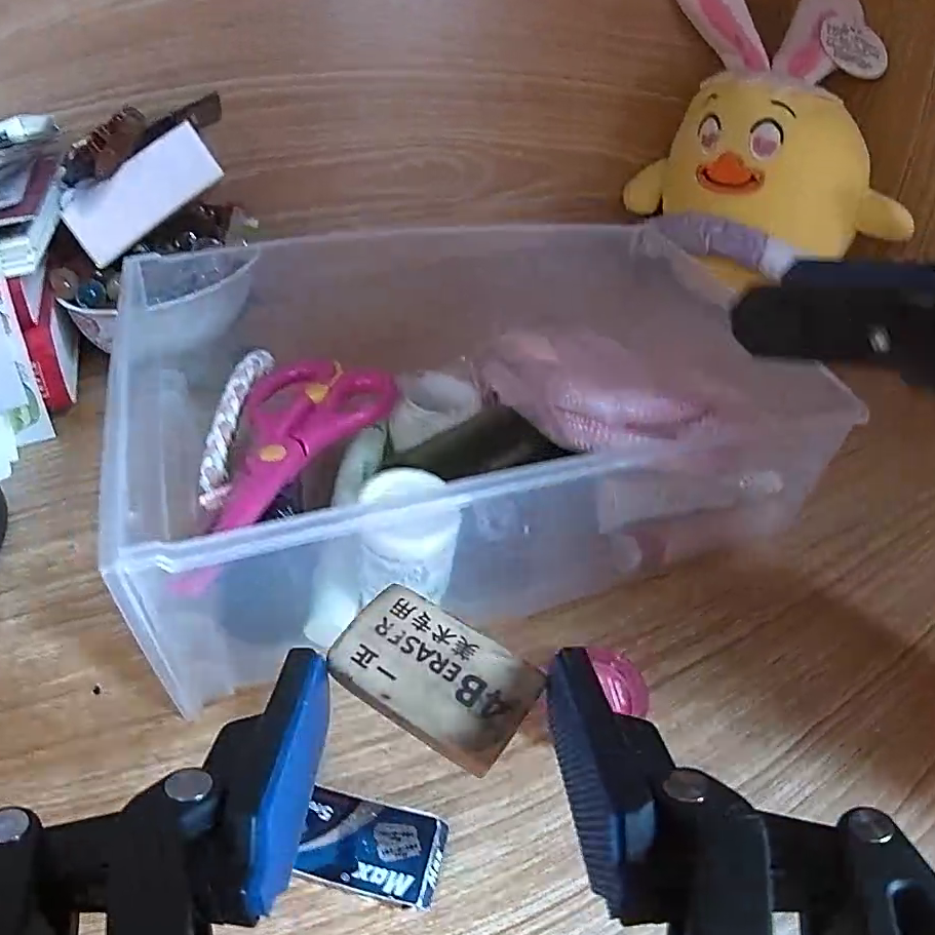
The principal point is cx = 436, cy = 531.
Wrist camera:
Question: Using a camera-centered coordinate system with x right, y down, z forward, where is the yellow plush chick, in inches?
Answer: [7.9, -8.5, 11.9]

Question: Output the position of the eraser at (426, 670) relative to the camera: x, y, z in inches, axes x right, y down, z forward.
Answer: [-0.1, 1.3, 4.8]

